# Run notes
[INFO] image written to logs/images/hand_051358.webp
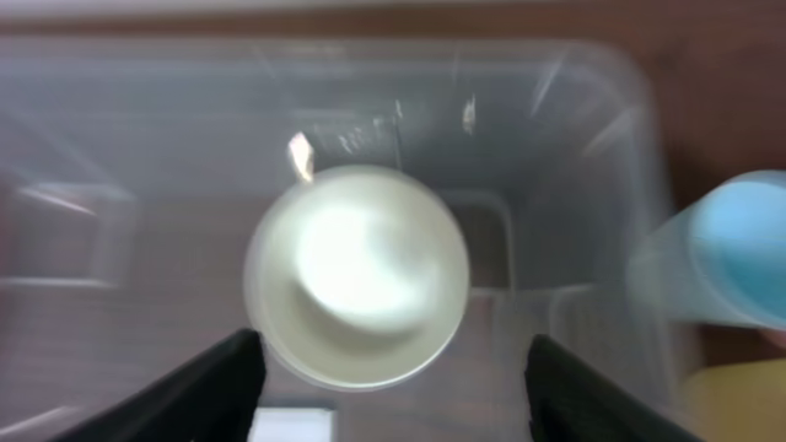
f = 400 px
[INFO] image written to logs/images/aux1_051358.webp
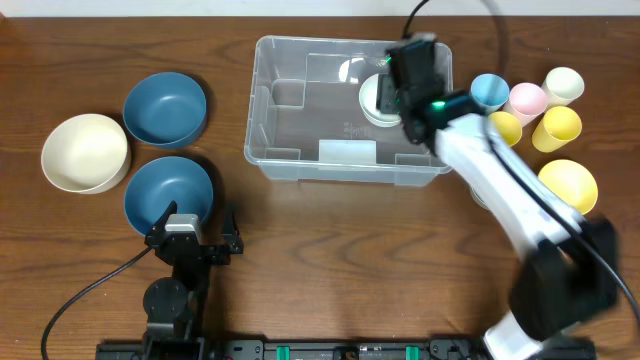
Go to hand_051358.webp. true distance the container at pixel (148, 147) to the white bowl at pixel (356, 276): 5.6 inches.
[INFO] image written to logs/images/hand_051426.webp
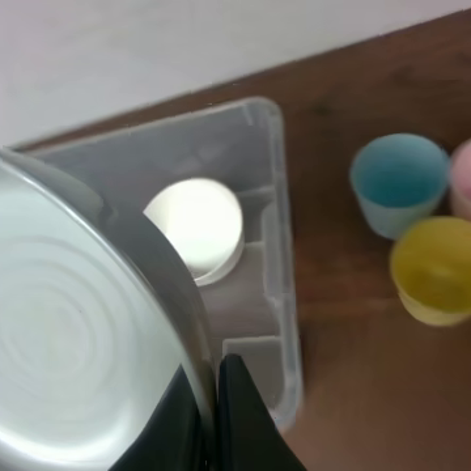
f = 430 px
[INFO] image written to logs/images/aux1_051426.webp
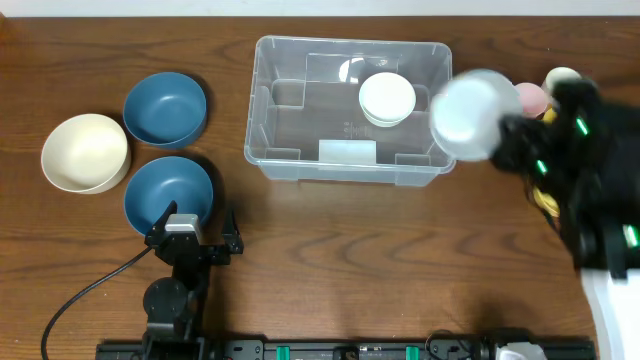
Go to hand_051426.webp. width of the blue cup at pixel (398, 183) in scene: 3.1 inches.
